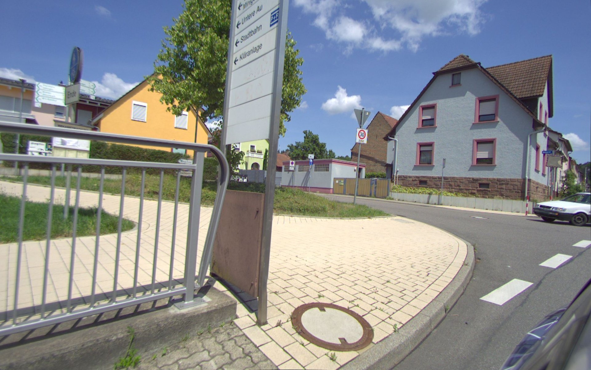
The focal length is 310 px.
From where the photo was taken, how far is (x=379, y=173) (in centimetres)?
3487

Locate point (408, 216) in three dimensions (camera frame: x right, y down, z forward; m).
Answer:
(4.48, 1.31, 11.74)

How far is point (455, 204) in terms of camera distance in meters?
20.8

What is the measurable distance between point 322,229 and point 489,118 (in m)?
19.1

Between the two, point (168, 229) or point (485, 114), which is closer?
point (168, 229)

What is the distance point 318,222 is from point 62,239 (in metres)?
5.72

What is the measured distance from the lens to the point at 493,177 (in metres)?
20.0

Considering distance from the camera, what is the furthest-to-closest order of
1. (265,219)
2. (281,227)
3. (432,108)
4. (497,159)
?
1. (432,108)
2. (497,159)
3. (265,219)
4. (281,227)

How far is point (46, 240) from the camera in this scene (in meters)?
4.60

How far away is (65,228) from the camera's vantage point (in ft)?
16.7

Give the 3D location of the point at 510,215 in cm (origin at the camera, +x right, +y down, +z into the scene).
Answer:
(1057, 159, 1476)

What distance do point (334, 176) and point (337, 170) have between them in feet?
2.47

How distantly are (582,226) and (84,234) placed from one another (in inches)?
635

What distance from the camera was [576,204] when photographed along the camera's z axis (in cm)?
1252

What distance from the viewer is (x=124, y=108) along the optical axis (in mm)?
25290

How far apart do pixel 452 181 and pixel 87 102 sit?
29821mm

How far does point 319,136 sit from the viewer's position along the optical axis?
55.6 m

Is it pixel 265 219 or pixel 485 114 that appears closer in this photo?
pixel 265 219

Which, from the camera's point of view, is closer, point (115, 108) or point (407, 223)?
point (407, 223)

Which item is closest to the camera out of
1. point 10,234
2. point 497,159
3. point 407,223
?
point 10,234

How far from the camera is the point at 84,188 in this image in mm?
1987

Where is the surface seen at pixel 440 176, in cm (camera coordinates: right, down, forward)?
(1093, -35, 2247)

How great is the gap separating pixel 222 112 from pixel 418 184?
18.7 meters
